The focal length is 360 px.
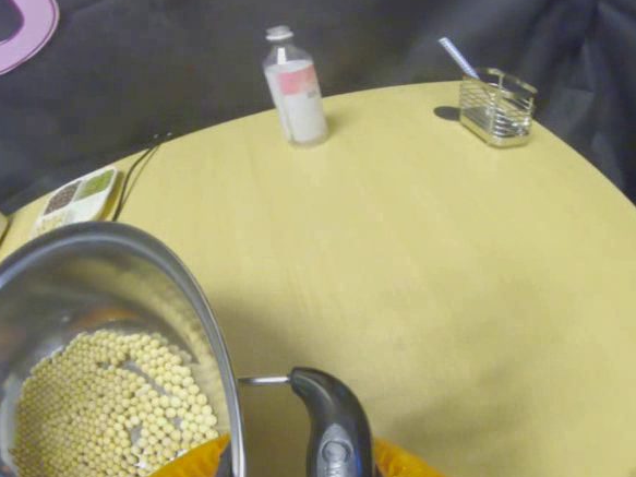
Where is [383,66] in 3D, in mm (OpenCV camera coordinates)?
(124, -363, 567)

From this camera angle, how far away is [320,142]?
0.474 meters

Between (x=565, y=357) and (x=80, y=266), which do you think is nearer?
(x=80, y=266)

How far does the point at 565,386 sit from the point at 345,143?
0.415 metres

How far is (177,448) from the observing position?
151 mm

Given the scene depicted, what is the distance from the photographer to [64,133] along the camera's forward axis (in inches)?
20.07

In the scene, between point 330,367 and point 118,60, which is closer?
point 330,367

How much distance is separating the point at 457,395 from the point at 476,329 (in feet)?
0.212

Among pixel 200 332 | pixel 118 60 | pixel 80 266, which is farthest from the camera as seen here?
pixel 118 60

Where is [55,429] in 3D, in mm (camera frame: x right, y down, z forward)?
(-185, 145, 159)

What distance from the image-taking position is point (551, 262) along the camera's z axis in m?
0.289

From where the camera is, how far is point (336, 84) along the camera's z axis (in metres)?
0.583

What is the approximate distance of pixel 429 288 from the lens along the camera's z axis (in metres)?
0.290

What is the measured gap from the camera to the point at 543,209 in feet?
1.116

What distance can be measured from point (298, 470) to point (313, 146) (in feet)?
1.412

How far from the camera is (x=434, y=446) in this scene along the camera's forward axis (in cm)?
19.3

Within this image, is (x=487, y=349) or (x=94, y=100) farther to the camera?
(x=94, y=100)

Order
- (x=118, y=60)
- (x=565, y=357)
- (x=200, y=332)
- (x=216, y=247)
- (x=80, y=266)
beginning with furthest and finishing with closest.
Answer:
(x=118, y=60) → (x=216, y=247) → (x=565, y=357) → (x=80, y=266) → (x=200, y=332)

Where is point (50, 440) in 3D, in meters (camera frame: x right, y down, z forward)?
(-0.189, 0.154, 0.153)

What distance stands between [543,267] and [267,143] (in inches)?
15.99

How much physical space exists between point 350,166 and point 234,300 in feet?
0.779

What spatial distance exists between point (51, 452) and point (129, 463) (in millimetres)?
77

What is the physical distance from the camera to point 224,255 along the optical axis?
0.351m
